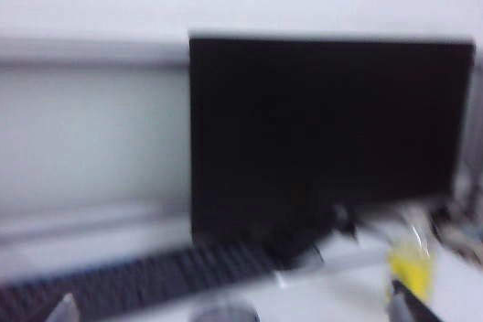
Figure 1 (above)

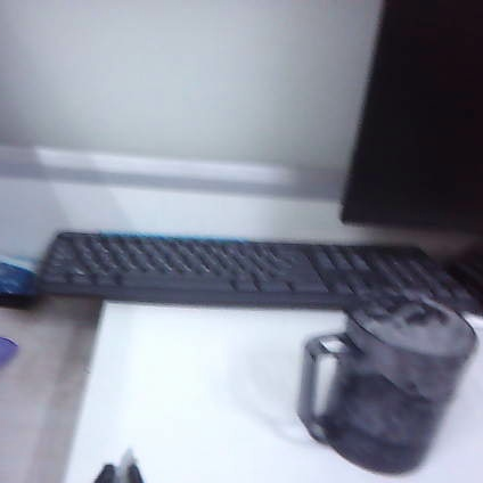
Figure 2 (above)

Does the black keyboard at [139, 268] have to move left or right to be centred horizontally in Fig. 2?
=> right
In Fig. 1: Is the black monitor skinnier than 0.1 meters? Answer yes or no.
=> No.
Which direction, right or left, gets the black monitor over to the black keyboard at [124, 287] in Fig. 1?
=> left
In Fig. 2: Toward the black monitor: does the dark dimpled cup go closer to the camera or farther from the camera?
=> farther
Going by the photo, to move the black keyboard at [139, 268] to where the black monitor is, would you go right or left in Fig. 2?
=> right
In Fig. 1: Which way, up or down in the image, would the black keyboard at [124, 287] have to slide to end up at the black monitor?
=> up
